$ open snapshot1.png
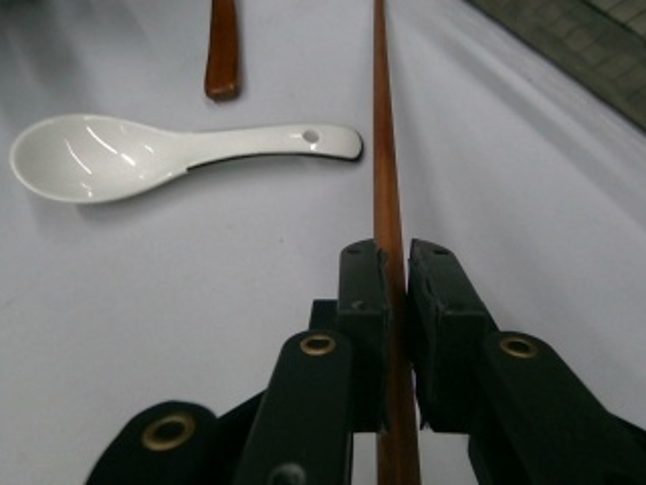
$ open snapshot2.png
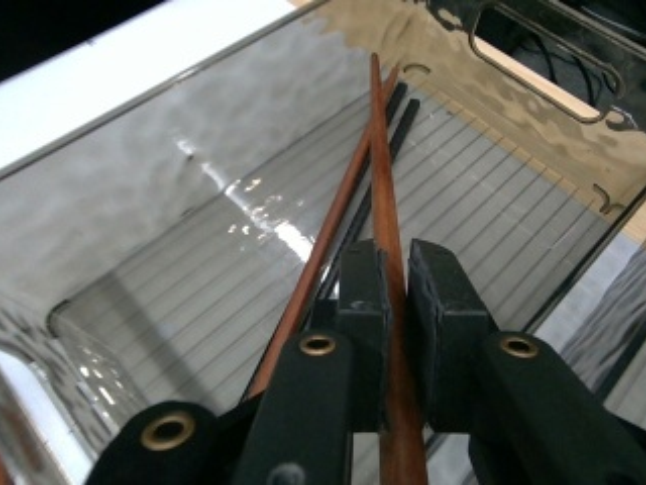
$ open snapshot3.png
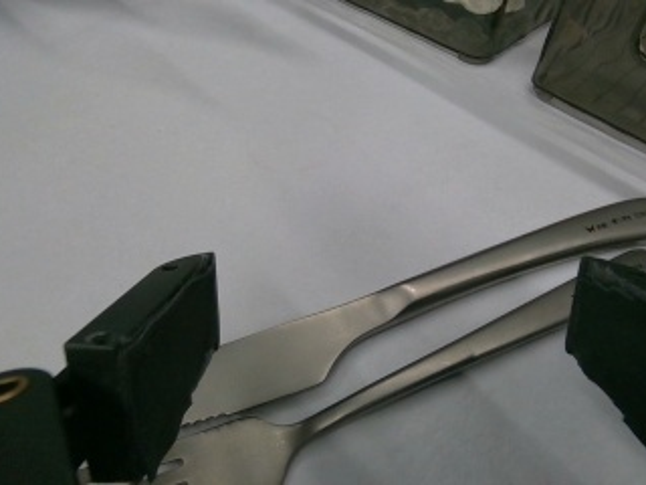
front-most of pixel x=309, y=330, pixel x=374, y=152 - pixel x=309, y=330
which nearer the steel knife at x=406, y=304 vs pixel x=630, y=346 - pixel x=630, y=346
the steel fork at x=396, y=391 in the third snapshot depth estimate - 11.7 cm
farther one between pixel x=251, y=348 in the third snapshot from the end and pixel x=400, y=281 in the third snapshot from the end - pixel x=251, y=348 in the third snapshot from the end
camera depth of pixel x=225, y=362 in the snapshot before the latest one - 19.3 cm
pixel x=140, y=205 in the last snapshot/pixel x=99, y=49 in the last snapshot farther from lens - pixel x=99, y=49 in the last snapshot
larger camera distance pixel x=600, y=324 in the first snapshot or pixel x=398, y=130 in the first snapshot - pixel x=398, y=130 in the first snapshot
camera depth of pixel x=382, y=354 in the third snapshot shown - 12.7 cm
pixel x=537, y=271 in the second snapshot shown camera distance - 20.8 cm
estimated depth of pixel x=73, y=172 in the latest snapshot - 18.4 cm
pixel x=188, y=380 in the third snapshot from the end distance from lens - 14.8 cm
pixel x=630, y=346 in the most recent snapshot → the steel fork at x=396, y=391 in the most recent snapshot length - 6.3 cm
